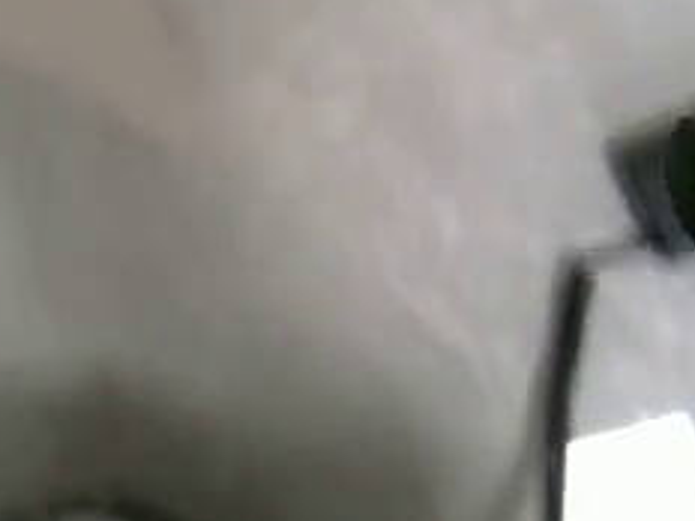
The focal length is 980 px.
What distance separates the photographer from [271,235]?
2.765 feet

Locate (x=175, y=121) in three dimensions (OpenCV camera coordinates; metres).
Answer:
(-0.153, -0.123, 0.855)

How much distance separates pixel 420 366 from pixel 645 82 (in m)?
0.30

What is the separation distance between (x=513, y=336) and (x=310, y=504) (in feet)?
0.72

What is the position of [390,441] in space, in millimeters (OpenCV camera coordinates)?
(32, 147, 834)

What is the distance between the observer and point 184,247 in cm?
84.6

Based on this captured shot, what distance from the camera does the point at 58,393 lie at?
84.6 centimetres

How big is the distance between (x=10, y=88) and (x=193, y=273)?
244 millimetres

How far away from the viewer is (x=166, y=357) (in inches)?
33.13

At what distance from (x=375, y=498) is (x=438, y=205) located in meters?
0.25

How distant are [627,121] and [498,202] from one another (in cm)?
12.7

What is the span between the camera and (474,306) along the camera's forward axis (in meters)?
0.84

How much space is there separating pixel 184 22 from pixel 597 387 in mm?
468

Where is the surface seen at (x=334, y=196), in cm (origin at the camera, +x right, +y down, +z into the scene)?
(-1.4, -5.6, 84.3)

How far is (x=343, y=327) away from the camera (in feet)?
2.74

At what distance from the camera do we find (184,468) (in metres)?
0.84

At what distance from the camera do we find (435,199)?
84.7 cm

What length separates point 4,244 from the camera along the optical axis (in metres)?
0.86
